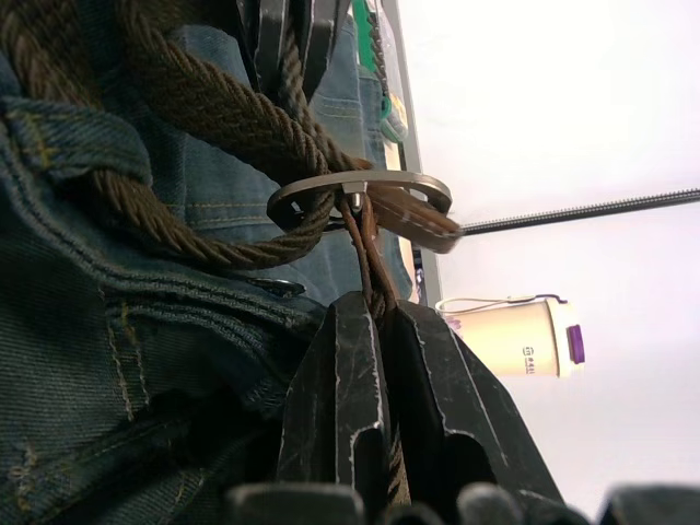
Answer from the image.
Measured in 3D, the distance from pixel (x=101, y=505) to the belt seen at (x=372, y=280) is 0.082 metres.
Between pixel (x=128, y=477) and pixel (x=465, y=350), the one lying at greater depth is pixel (x=128, y=477).
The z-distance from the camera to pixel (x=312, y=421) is 0.061 metres.
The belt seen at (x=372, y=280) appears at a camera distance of 0.096 metres.
